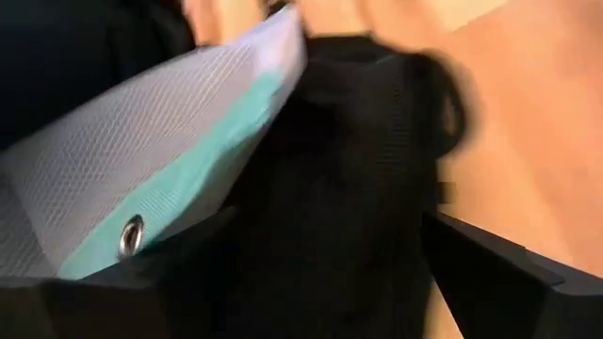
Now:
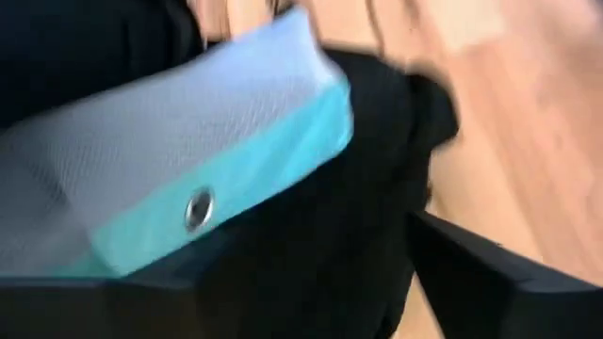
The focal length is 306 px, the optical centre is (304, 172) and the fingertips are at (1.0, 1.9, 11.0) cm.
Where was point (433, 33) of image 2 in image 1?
[430, 13]
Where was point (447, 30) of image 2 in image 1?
[444, 9]
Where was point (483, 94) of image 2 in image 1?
[491, 72]
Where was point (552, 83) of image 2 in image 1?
[575, 50]
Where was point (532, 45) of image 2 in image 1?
[546, 10]
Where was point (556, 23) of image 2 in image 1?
out of view
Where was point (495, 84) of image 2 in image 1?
[504, 59]
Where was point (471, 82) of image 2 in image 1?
[476, 60]
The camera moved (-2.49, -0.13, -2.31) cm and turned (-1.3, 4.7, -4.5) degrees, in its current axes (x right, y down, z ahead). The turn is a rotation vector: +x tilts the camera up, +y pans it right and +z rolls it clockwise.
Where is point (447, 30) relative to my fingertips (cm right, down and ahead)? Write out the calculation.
Match in image 1: (444, 9)
Lens distortion: small
Without the rotation = (444, 9) rotated by (1.3, -4.7, 4.5) degrees = (428, 16)
Disparity in x = 428 - 447 = -19 px
Pixels from centre = 428 - 304 = 124 px
Depth = (focal length × move right - pixels from centre × move ahead) / disparity = (306 × (-2.49) - 124 × (-2.31)) / (-19) = (-761.94 - (-286.44)) / (-19) = -475.5 / (-19) = 25.0 cm
Right of the camera ≈ 11.9 cm
Down from the camera ≈ -11.8 cm
Offset = (right, down, depth) - fingertips = (11.9, -11.8, 25.0) - (1.0, 1.9, 11.0) = (10.9, -13.7, 14.0) cm
Would the fingertips close on that exact spot? no
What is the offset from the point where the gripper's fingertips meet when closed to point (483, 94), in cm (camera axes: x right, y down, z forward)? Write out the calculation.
Match in image 1: (491, 72)
Lens distortion: small
Without the rotation = (491, 72) rotated by (1.3, -4.7, 4.5) degrees = (466, 83)
Disparity in x = 466 - 483 = -17 px
Pixels from centre = 466 - 304 = 162 px
Depth = (focal length × move right - pixels from centre × move ahead) / disparity = (306 × (-2.49) - 162 × (-2.31)) / (-17) = (-761.94 - (-374.22)) / (-17) = -387.72 / (-17) = 22.8 cm
Right of the camera ≈ 13.5 cm
Down from the camera ≈ -5.9 cm
Offset = (right, down, depth) - fingertips = (13.5, -5.9, 22.8) - (1.0, 1.9, 11.0) = (12.5, -7.8, 11.8) cm
Would the fingertips close on that exact spot? no
